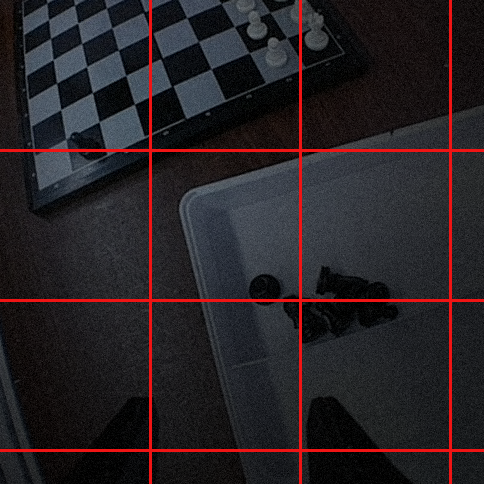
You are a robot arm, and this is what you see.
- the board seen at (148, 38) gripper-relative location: Left: 0.068m, up: 0.085m, forward: 0.285m.
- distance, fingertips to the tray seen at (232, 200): 0.172m.
